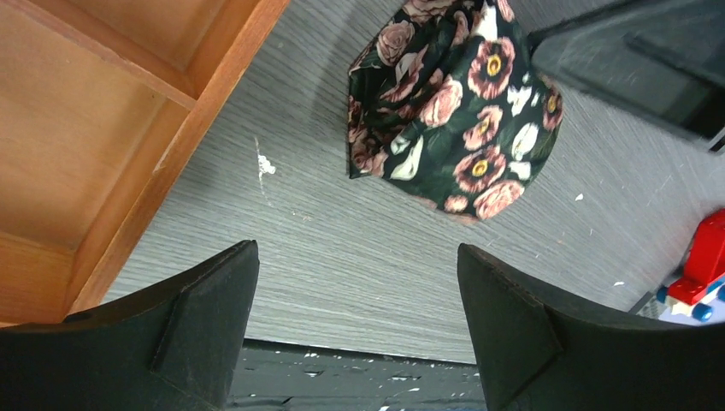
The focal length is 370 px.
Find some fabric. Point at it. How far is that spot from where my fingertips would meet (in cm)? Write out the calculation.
Where the fingertips would meet: pixel (356, 252), depth ≈ 14.9 cm
Fabric: pixel (454, 111), depth ≈ 14.1 cm
Forward = object depth - fingertip depth = 14.1 - 14.9 = -0.8 cm
Right of the fingertips ≈ 3.8 cm
Down from the fingertips ≈ -5.5 cm
Distance = sqrt(forward^2 + right^2 + down^2) = sqrt((-0.8)^2 + 3.8^2 + (-5.5)^2) = 6.7 cm
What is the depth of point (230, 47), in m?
0.099
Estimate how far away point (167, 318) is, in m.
0.082
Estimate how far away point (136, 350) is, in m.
0.070
